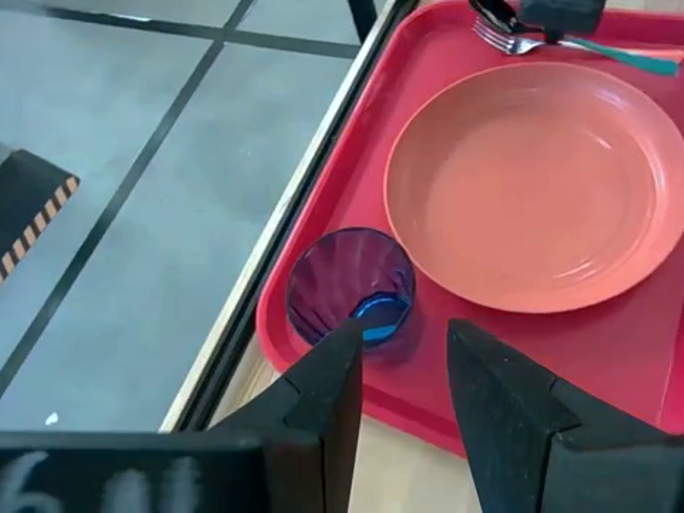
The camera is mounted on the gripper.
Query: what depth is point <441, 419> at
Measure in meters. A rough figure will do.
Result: 0.36 m, roughly.
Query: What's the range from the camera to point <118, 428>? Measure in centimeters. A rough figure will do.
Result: 140 cm from the camera.
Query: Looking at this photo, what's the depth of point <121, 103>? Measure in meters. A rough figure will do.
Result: It's about 2.11 m away.
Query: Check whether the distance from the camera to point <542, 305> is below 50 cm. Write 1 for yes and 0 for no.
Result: 1
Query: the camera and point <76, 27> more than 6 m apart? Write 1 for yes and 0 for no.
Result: 0
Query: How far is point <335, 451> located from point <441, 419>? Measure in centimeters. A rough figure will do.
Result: Just about 32 cm.
